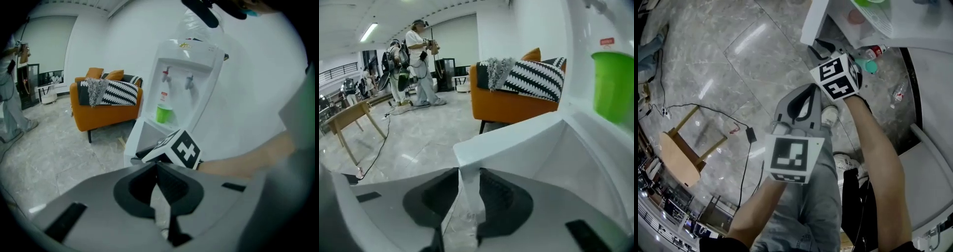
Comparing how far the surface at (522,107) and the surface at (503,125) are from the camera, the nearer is the surface at (522,107).
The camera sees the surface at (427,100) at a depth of 61.6 in.
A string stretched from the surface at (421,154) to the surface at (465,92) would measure 86.0 in.
